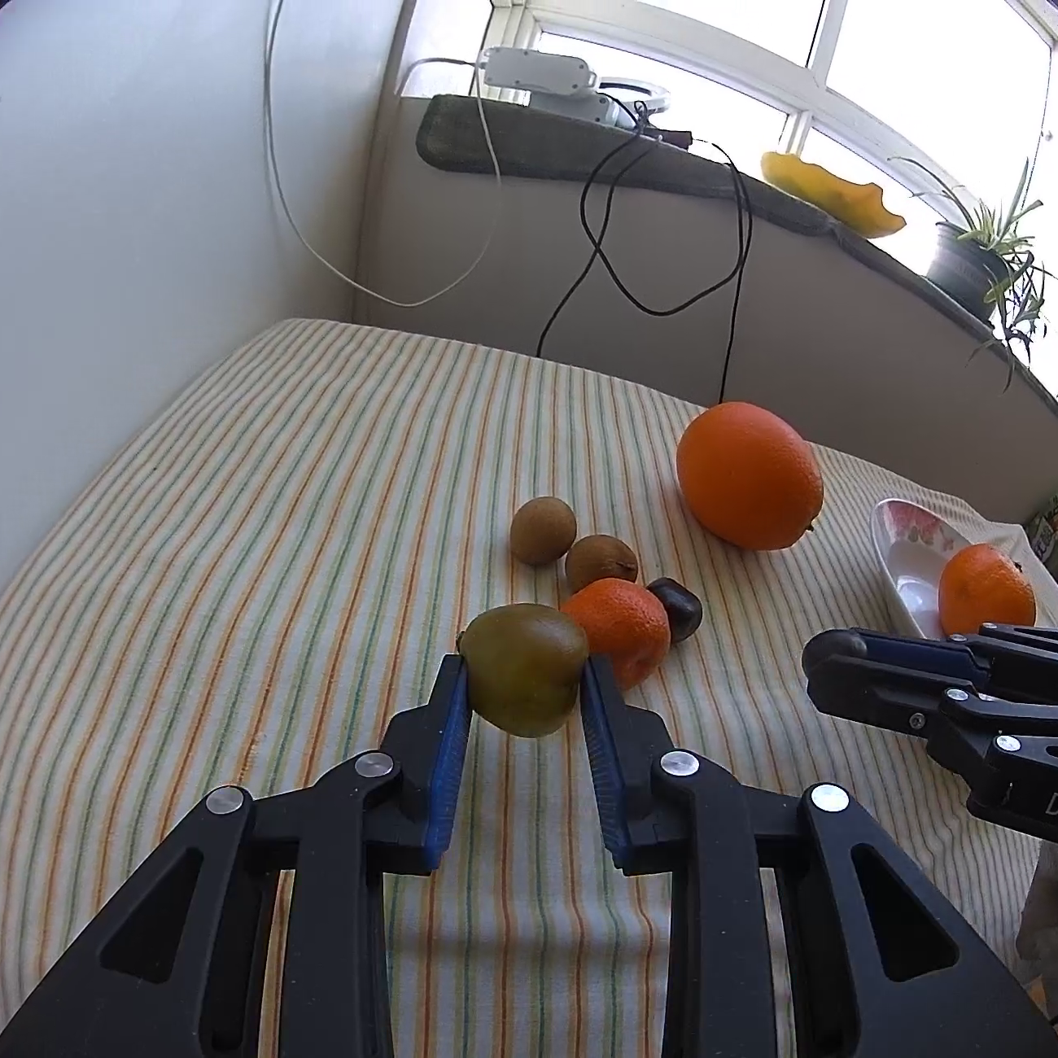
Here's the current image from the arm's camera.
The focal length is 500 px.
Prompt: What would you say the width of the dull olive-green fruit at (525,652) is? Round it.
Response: 3 cm

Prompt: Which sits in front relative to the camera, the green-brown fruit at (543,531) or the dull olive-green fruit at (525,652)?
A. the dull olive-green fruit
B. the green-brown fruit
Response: A. the dull olive-green fruit

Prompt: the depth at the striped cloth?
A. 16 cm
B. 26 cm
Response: A. 16 cm

